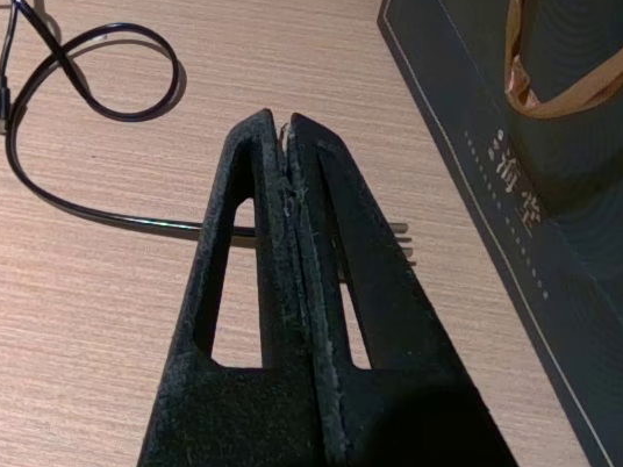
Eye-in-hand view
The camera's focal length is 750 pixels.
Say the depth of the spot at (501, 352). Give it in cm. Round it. Somewhere near 35 centimetres.
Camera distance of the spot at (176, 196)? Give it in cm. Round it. Maybe 36 centimetres.
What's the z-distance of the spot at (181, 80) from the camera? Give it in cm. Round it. Roughly 41 centimetres.
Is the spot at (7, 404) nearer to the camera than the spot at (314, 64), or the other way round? Should be the spot at (7, 404).
